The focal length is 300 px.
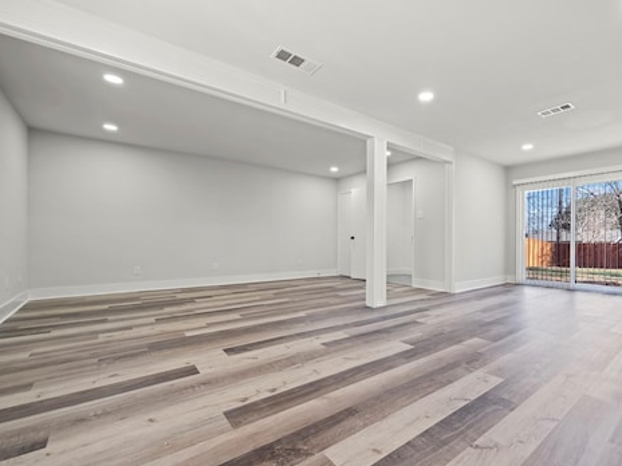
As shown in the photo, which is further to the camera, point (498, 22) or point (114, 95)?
point (114, 95)

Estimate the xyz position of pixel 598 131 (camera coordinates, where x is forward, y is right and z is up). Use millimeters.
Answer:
(4110, 4523, 1583)

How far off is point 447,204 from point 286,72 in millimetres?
3689

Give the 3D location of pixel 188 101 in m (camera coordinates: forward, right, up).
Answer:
(4.14, -1.44, 1.61)

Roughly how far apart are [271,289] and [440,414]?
15.3ft

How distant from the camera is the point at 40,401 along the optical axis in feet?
6.60

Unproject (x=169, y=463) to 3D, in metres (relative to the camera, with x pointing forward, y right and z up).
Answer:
(1.33, -0.58, -1.00)

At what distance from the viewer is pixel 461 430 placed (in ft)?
4.42

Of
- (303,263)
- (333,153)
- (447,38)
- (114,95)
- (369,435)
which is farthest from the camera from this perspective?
(303,263)

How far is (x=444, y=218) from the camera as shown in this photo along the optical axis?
17.8 ft

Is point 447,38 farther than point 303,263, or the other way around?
point 303,263

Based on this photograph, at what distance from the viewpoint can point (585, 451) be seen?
1.11 metres

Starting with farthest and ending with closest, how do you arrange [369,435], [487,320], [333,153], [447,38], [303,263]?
[303,263]
[333,153]
[487,320]
[447,38]
[369,435]

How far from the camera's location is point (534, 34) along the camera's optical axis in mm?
2376

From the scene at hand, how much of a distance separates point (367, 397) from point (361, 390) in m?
0.09

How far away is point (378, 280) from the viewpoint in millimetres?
4214

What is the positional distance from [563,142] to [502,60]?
3.18m

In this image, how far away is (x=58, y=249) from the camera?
5.57 meters

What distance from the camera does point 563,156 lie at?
5.38 m

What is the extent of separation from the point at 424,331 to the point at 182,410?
225 centimetres

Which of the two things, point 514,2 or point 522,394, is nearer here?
point 522,394

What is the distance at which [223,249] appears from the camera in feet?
22.5

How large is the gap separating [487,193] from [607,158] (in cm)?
212
